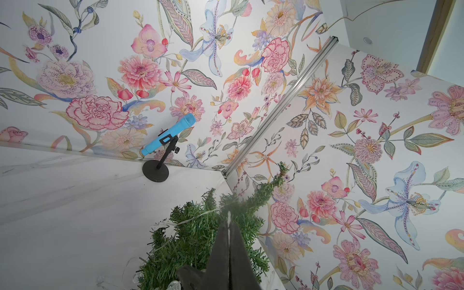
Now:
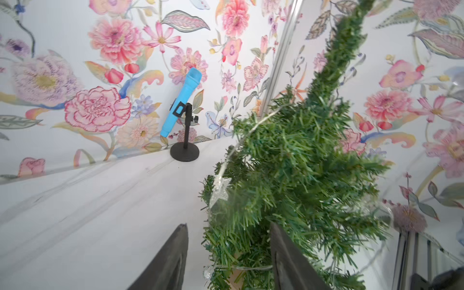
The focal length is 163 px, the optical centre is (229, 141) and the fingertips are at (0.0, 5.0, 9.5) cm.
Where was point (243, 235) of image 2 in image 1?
[167, 282]
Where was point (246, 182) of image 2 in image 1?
[185, 244]
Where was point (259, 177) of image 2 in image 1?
[192, 247]
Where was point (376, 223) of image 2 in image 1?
out of view
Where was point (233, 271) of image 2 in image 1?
out of view
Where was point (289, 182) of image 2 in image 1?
[206, 260]
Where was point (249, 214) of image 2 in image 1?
[175, 270]
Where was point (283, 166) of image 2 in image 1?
[205, 251]
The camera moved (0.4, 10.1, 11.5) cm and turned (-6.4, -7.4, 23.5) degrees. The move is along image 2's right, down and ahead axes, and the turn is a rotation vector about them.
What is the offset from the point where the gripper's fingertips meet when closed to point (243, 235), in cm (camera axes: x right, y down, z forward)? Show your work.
In image 1: (167, 282)
Lens distortion: small, but non-square pixels can throw off triangulation
Estimated depth ≈ 19.9 cm
Right of the camera ≈ 1.7 cm
Down from the camera ≈ 10.8 cm
Offset = (right, down, depth) − fingertips = (1.7, 10.8, 19.9) − (0.0, 5.0, 9.5) = (1.7, 5.8, 10.4) cm
Between the fingers? no
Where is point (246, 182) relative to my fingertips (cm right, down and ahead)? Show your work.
In image 1: (185, 244)
Lens distortion: small, but non-square pixels can throw off triangulation
Estimated depth ≈ 17.7 cm
Right of the camera ≈ 1.9 cm
Down from the camera ≈ 4.2 cm
Offset = (right, down, depth) − fingertips = (1.9, 4.2, 17.7) − (0.0, 5.0, 9.5) = (1.9, -0.8, 8.2) cm
Between the fingers? no
